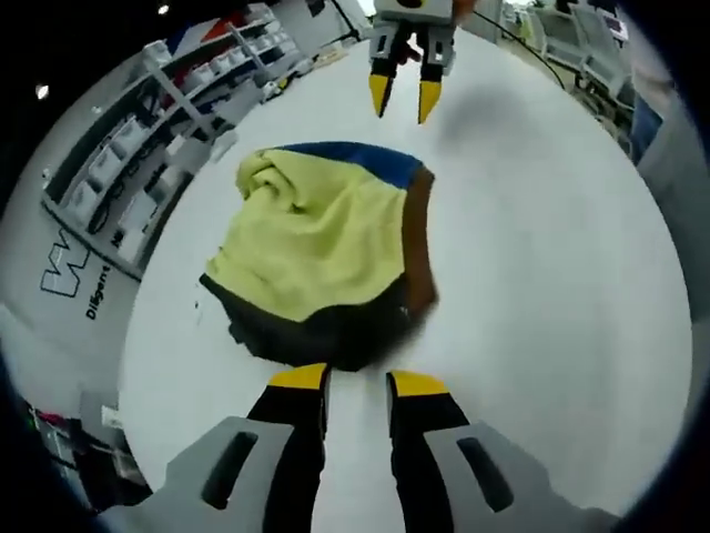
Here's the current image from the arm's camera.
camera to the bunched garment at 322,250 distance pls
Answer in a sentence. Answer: The bunched garment at 322,250 sits 20.3 centimetres from the camera.
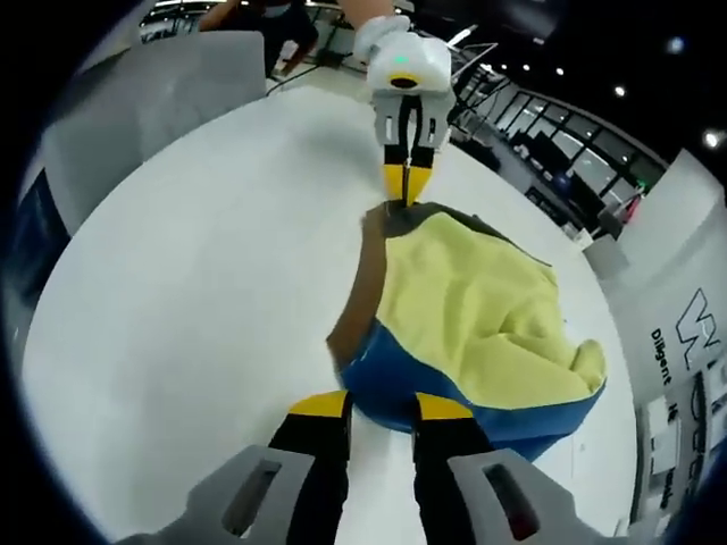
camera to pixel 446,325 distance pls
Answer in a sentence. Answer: Pixel 446,325 sits 17.8 centimetres from the camera.
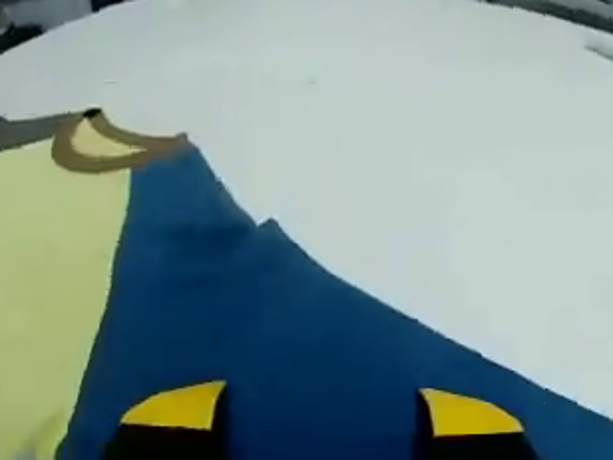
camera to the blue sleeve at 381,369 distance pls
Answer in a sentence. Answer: The blue sleeve at 381,369 sits 15.9 centimetres from the camera.
